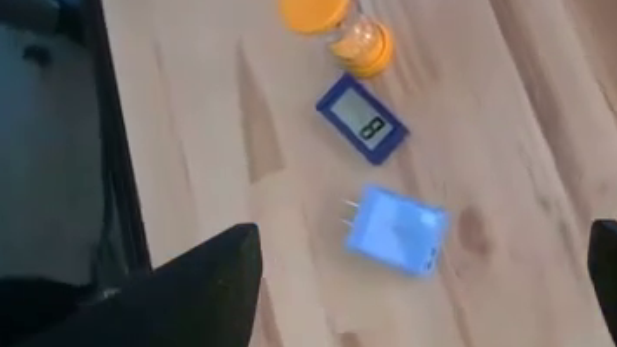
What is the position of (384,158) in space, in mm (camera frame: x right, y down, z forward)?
(55, -11, 392)

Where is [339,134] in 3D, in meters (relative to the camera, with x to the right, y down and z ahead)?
(0.024, -0.029, 0.414)

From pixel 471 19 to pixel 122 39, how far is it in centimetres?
31.0

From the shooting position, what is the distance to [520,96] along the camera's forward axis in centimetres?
36.0

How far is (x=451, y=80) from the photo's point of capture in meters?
0.382

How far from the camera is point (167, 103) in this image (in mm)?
485

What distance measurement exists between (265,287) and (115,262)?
11.9 centimetres

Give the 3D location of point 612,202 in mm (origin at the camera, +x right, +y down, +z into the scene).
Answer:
(189, 18, 328)

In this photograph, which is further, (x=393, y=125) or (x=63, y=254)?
(x=63, y=254)

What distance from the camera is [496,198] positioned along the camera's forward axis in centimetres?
35.9

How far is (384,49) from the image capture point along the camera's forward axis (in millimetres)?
397

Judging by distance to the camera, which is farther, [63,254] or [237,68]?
[63,254]

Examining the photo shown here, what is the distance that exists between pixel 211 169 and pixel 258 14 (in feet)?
0.428

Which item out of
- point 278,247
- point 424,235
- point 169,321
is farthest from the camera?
point 278,247

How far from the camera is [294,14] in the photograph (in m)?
0.327

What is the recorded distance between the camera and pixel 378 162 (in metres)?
0.388

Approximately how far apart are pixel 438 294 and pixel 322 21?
19.1 cm

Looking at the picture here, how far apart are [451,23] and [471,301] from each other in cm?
19.3

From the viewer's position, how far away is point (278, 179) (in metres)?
0.430

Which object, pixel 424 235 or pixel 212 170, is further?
pixel 212 170

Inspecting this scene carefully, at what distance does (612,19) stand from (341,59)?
18.4cm

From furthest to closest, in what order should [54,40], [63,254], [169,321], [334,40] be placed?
[54,40] > [63,254] > [334,40] > [169,321]

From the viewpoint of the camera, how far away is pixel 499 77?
0.368m
